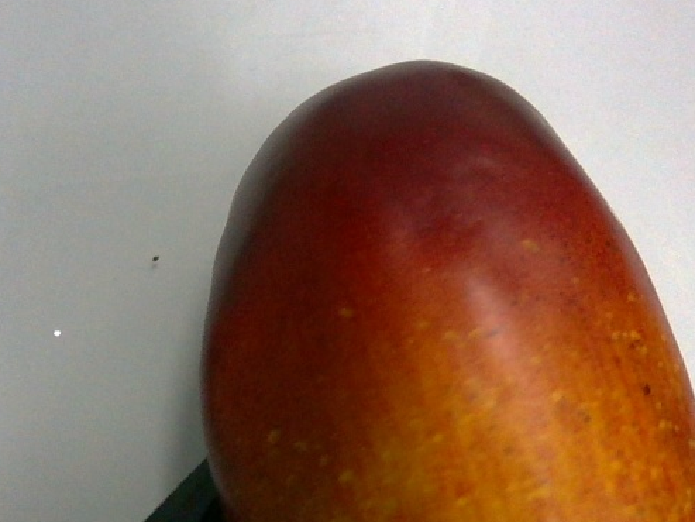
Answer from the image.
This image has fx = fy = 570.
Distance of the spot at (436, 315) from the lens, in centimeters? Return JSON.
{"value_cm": 5.9}

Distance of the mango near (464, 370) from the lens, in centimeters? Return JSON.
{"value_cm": 5.7}

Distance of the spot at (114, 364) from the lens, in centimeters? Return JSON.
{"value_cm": 11.3}

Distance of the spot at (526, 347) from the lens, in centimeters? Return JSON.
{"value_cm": 5.7}

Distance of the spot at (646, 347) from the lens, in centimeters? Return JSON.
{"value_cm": 6.2}

